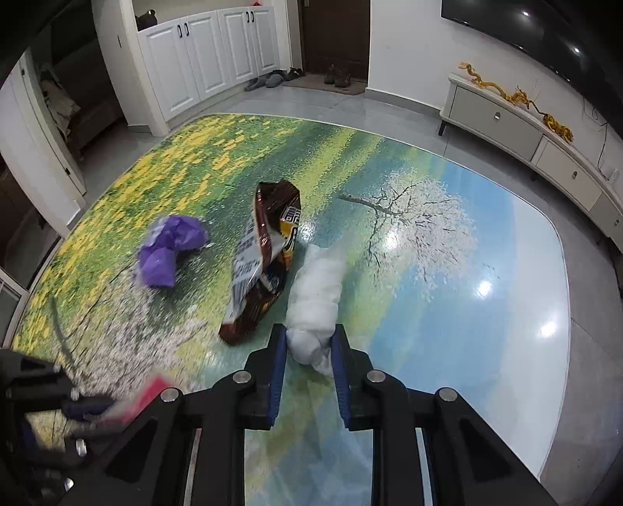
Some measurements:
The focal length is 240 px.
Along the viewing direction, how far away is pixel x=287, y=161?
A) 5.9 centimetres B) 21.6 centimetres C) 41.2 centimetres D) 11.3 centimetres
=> B
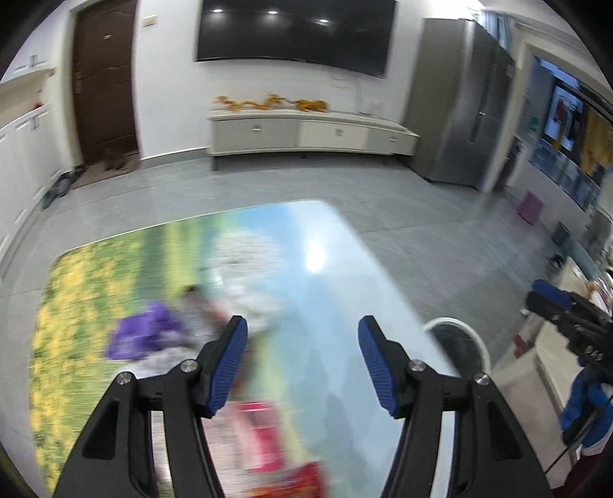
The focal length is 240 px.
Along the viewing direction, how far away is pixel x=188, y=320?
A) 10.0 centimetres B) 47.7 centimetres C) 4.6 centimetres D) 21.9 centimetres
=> D
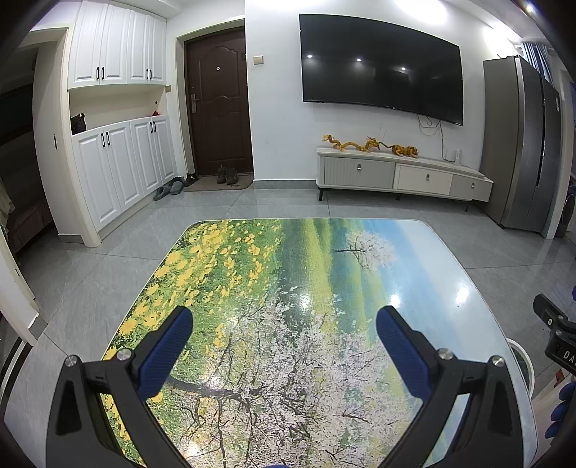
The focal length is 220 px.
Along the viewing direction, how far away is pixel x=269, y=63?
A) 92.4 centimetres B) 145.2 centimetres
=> B
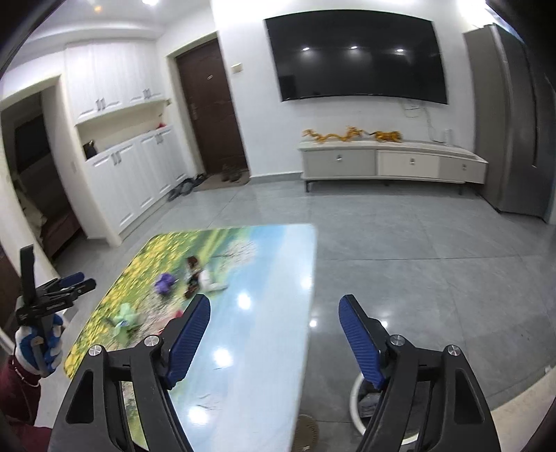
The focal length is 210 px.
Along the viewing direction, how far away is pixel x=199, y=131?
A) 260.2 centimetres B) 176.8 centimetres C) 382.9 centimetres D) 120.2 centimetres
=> A
